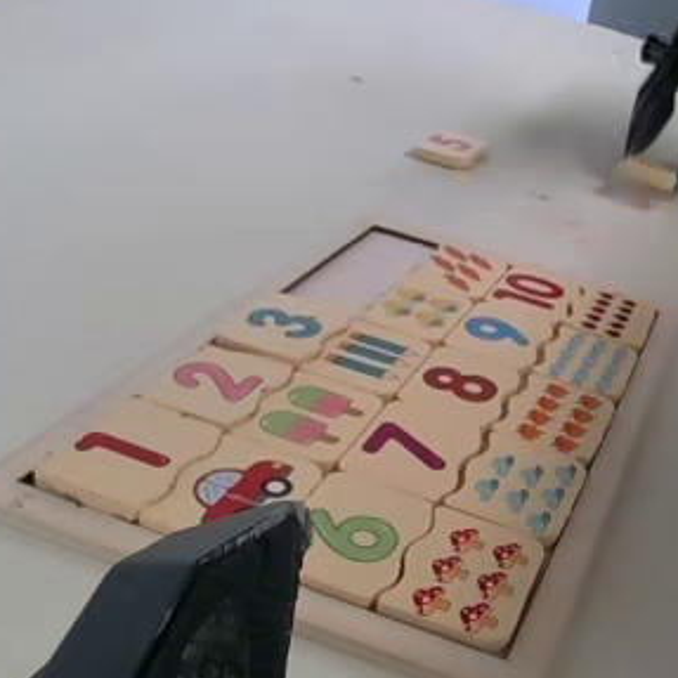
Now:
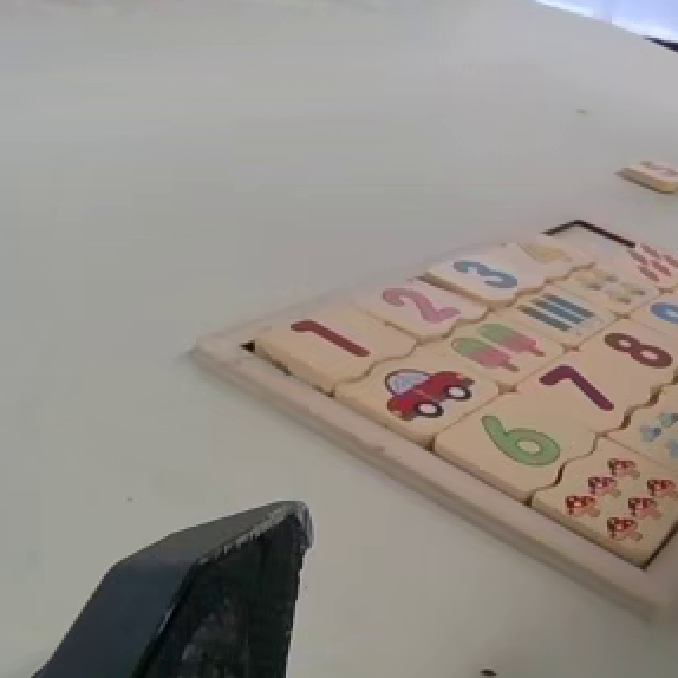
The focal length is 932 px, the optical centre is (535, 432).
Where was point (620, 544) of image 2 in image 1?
[477, 637]
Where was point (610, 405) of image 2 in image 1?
[441, 462]
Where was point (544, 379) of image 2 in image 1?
[367, 446]
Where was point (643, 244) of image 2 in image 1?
[446, 244]
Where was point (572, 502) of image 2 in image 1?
[420, 597]
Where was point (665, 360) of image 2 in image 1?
[489, 390]
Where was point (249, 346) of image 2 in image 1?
[27, 478]
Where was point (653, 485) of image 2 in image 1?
[499, 554]
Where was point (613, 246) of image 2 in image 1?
[415, 253]
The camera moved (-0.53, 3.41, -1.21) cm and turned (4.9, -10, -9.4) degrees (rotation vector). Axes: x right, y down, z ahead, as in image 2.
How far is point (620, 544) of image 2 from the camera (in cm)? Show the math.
Match in image 1: (477, 637)
Lens distortion: small
Corrected for the turn = (477, 637) rotated by (-4.9, 10, 9.4) degrees = (600, 723)
Disparity in y = 723 - 544 = 179 px
Pixels from centre = 723 - 432 = 291 px
Depth = (focal length * move down - pixels from centre * move ahead) / disparity = (932 * 3.41 - 291 * (-1.21)) / 179 = (3178.12 - (-352.11)) / 179 = 3530.23 / 179 = 19.7 cm
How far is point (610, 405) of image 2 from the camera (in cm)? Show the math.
Match in image 1: (441, 462)
Lens distortion: small
Corrected for the turn = (441, 462) rotated by (-4.9, 10, 9.4) degrees = (593, 539)
Disparity in y = 539 - 405 = 134 px
Pixels from centre = 539 - 432 = 107 px
Depth = (focal length * move down - pixels from centre * move ahead) / disparity = (932 * 3.41 - 107 * (-1.21)) / 134 = (3178.12 - (-129.47)) / 134 = 3307.59 / 134 = 24.7 cm
